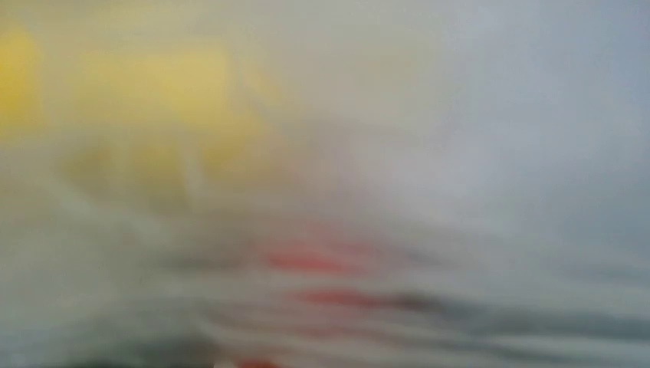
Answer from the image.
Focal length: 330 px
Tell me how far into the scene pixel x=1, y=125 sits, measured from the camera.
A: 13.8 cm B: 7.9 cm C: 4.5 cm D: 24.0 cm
A
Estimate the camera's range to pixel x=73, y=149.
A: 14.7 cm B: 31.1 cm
A
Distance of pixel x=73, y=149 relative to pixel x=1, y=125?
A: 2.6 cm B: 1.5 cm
A
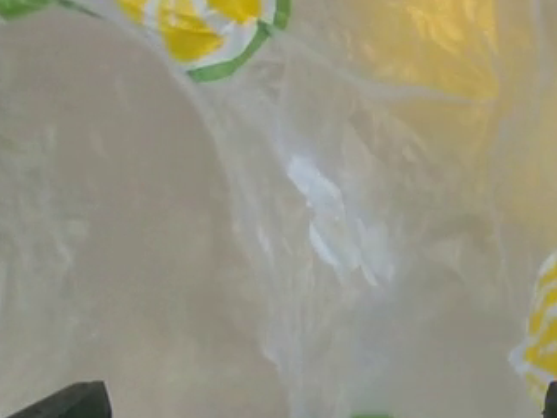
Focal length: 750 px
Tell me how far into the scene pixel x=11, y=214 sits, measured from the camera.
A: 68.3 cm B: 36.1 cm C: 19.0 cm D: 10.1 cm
B
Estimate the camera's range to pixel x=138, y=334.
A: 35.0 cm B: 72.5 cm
A
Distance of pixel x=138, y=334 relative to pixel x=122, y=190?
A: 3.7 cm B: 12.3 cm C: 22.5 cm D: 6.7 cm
D
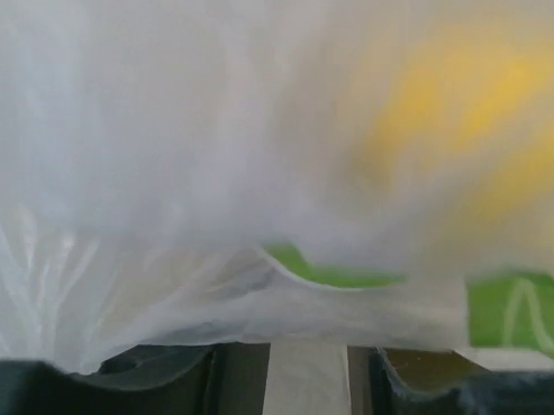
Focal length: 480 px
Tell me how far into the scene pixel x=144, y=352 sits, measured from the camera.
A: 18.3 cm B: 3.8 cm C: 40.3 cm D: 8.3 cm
D
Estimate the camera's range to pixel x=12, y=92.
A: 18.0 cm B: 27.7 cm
A
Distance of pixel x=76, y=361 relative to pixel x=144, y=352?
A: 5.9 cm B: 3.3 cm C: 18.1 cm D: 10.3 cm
D
